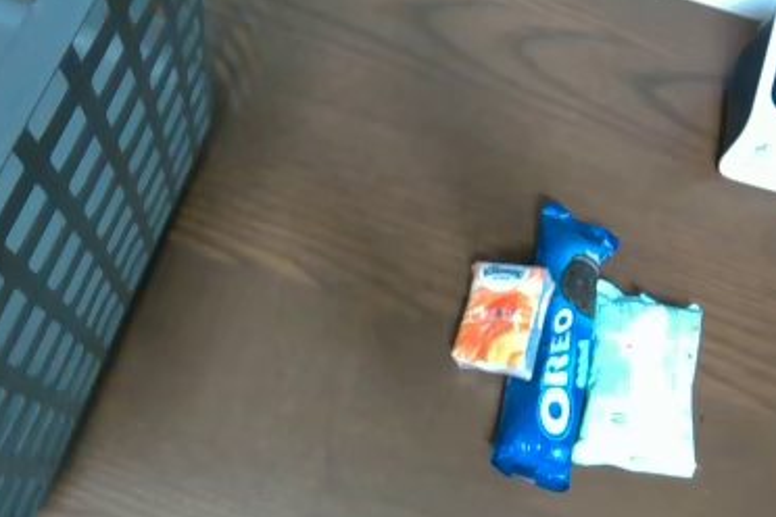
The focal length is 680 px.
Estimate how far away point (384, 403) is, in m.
0.460
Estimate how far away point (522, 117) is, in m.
0.530
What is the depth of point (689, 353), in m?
0.450
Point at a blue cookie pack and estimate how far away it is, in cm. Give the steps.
Location: (541, 401)
Edges: (529, 478), (580, 221)
Size in pixels = √((580 − 529)² + (478 − 221)²) = 262 px
Physical size ≈ 18.4 cm
Distance from the camera = focal length × physical size / size in pixels = 680 × 18.4 / 262 = 47.8 cm
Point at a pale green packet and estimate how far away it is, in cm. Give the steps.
Location: (647, 332)
Edges: (633, 471), (655, 301)
Size in pixels = √((655 − 633)² + (471 − 301)²) = 171 px
Physical size ≈ 11.5 cm
Distance from the camera = focal length × physical size / size in pixels = 680 × 11.5 / 171 = 45.7 cm
